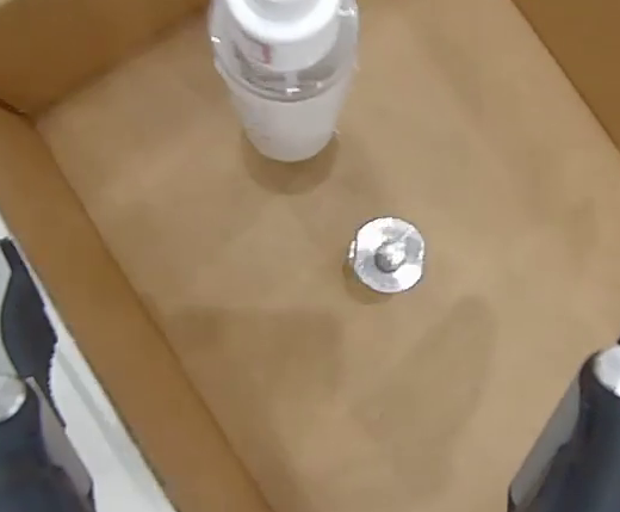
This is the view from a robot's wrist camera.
Query: the surface at (181, 405) vs the bottle at (287, 28), which is further away
Result: surface at (181, 405)
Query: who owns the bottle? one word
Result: Unknown
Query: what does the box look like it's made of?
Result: It looks like brown cardboard.
Query: Quick one: depth of the surface at (253, 10) (mm)? No need to be exact. Number only.
Result: 118
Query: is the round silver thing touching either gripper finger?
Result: No, it isn't.
Query: Give the depth of the surface at (234, 449) relative to the camera. [mm] No need to be exact. Number only.
Result: 228
Query: Straight-line distance, the bottle at (287, 28) to the surface at (353, 399) (mm)? No need to be exact. Number only.
Result: 154
